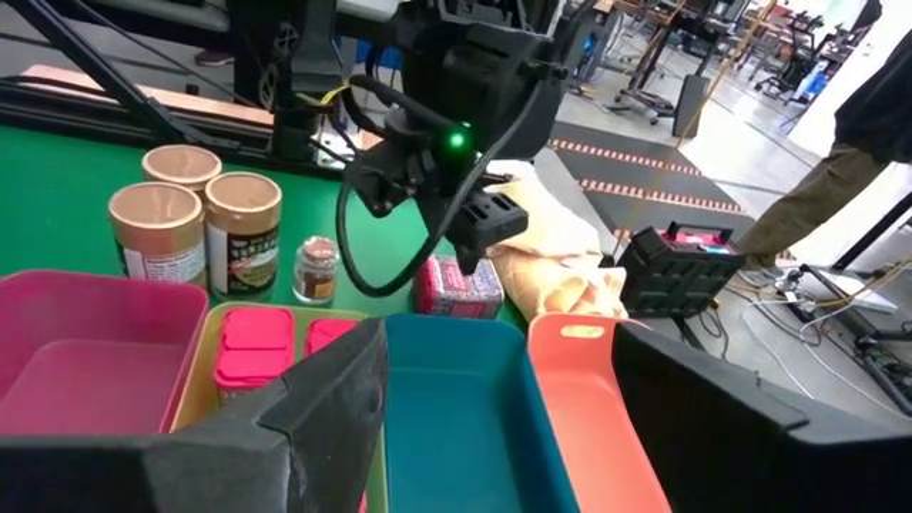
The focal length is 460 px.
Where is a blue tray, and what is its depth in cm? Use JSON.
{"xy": [473, 455], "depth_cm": 38.4}
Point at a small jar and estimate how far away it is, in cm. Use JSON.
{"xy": [318, 251], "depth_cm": 43.1}
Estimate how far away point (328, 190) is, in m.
0.62
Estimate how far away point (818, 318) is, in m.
2.43
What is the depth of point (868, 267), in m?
2.90
